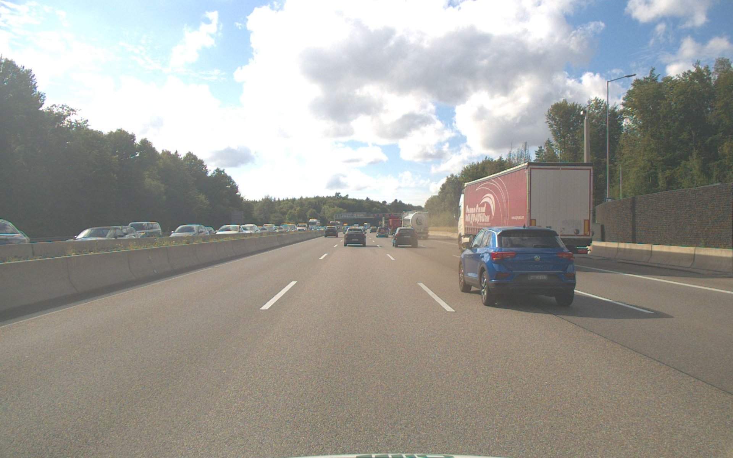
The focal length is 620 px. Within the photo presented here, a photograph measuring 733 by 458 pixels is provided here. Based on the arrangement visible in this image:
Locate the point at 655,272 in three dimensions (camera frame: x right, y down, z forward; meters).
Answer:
(10.04, 1.60, 21.85)

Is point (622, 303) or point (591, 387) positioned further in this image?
point (622, 303)

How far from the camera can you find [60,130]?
72735 millimetres

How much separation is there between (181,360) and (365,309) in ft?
16.2

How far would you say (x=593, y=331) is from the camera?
9.19 m

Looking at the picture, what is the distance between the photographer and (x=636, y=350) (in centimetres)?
783

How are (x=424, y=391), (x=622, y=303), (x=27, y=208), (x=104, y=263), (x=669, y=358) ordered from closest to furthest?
1. (x=424, y=391)
2. (x=669, y=358)
3. (x=622, y=303)
4. (x=104, y=263)
5. (x=27, y=208)

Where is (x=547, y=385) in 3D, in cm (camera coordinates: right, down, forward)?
(171, 150, 604)

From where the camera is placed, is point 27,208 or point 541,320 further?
point 27,208

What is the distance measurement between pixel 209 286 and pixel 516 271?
27.8ft

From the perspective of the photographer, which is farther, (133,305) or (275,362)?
(133,305)

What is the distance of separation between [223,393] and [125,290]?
9906mm

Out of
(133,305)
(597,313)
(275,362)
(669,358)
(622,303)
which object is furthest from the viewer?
(622,303)

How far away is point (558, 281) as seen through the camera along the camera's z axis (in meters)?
10.5

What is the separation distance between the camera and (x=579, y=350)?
25.9 ft

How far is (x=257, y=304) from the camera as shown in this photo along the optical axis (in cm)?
1207

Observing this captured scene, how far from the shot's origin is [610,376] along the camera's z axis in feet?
21.1

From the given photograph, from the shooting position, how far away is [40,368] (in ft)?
21.9

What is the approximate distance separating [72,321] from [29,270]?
8.42ft

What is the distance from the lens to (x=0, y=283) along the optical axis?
34.7 feet

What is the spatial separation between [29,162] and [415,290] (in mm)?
70013

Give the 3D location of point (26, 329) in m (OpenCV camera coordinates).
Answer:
(-4.99, 1.44, 8.89)

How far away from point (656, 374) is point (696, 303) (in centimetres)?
727
